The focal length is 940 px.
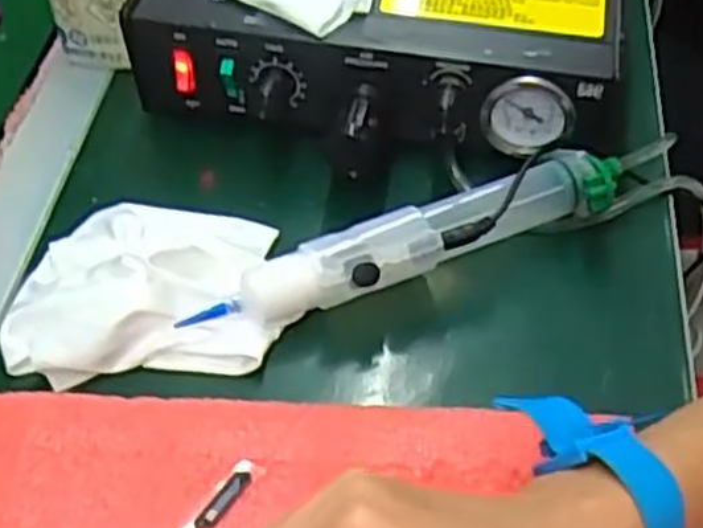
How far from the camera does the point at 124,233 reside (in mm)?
421

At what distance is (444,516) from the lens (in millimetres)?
250

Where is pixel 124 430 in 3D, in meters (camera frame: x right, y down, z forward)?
(-0.086, 0.064, 0.361)

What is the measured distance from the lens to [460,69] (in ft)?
1.439

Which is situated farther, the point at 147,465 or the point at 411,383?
the point at 411,383

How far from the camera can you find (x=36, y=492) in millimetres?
344

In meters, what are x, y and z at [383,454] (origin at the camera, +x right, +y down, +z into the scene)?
(0.013, 0.073, 0.353)

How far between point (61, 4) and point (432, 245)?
0.783 ft

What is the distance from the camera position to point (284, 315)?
39.5 centimetres

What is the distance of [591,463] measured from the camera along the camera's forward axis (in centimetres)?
29.3

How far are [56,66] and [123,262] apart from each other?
18.1cm

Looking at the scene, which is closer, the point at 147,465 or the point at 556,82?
the point at 147,465

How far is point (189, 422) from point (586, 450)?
0.501ft

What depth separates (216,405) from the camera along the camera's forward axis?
0.366 meters

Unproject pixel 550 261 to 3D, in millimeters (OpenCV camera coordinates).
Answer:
(93, -1, 436)

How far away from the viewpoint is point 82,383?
0.389 metres

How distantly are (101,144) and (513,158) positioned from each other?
0.689 feet

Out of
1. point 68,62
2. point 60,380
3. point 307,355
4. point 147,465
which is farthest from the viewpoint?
point 68,62

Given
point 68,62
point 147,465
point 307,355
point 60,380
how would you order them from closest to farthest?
point 147,465
point 60,380
point 307,355
point 68,62

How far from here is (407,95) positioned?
45.1cm

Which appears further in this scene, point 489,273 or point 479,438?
point 489,273

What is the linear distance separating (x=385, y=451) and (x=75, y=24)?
0.940 feet

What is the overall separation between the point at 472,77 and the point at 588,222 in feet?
0.285
